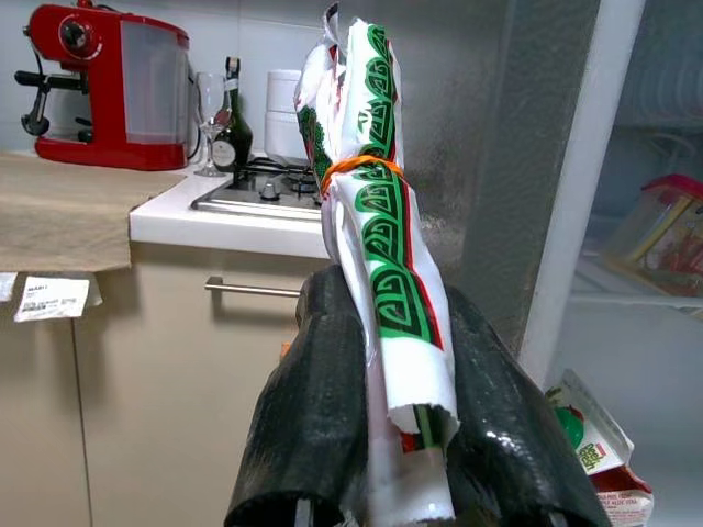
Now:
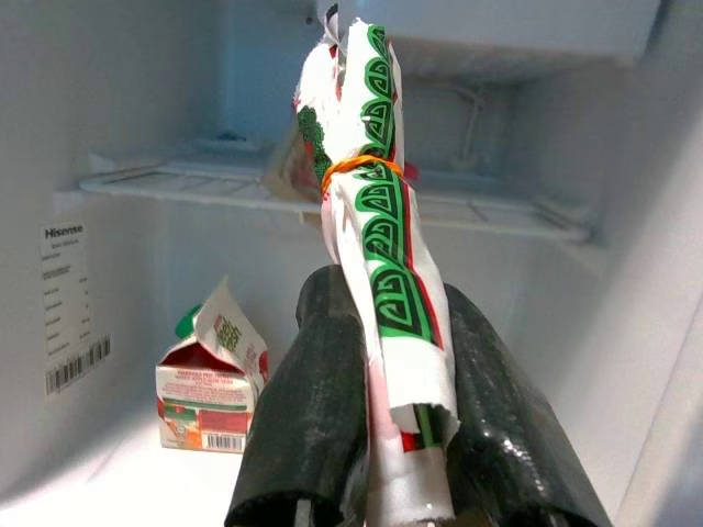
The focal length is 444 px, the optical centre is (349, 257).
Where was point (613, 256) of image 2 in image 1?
out of view
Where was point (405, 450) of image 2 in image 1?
moved
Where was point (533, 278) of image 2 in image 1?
out of view
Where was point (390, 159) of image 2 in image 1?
on the gripper
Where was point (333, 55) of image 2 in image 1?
moved
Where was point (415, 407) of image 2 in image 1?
moved
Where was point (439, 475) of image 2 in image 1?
on the gripper
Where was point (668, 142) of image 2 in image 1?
out of view
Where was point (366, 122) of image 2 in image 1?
moved
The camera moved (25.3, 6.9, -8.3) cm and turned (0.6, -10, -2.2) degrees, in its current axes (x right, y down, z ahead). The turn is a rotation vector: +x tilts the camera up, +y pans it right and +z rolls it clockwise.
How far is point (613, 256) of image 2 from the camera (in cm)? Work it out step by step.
In image 1: out of view, so can't triangulate
Estimated depth ≈ 26.0 cm
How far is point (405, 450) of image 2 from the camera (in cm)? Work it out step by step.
In image 1: it moved, so can't triangulate
Estimated depth ≈ 5.9 cm
